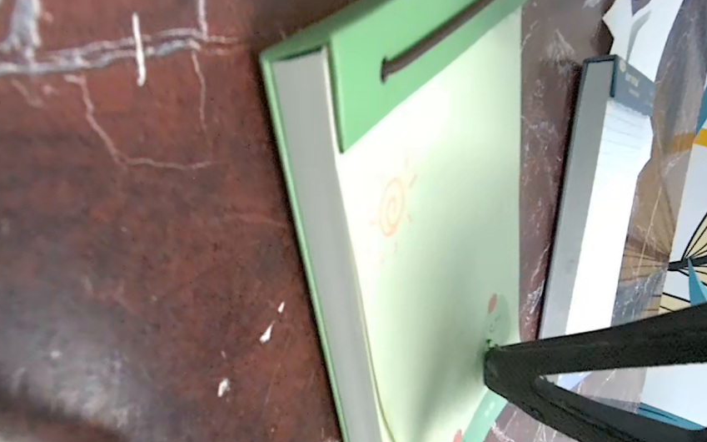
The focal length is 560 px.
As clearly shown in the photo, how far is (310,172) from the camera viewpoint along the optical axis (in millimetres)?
110

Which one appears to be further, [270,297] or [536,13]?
[536,13]

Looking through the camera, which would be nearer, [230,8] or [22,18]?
[22,18]

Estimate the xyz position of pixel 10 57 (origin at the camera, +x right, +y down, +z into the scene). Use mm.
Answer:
(-45, -20, 69)

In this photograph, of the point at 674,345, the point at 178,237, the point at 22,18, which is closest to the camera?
the point at 22,18

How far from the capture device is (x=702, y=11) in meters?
0.538

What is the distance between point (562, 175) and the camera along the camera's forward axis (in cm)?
28.5

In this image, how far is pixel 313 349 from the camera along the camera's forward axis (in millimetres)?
134

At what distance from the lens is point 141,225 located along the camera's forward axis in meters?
0.088

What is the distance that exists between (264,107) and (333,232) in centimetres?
2.7

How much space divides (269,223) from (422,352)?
59 millimetres

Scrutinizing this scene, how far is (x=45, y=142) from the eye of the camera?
0.073 m

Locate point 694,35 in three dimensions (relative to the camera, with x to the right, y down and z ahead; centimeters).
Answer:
(25.4, -12.9, 52.5)

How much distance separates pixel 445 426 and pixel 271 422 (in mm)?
68

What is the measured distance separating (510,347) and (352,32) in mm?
120

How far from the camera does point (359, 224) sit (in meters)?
0.115

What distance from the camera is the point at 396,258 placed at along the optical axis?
5.17 inches

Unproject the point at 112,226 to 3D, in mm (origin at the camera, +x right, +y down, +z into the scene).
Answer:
(-38, 1, 83)

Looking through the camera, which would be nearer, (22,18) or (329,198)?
(22,18)

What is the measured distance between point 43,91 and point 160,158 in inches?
0.86

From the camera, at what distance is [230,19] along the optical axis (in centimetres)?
10.2

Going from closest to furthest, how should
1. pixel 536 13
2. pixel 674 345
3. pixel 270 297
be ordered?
pixel 270 297 → pixel 674 345 → pixel 536 13

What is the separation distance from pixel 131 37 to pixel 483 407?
161mm
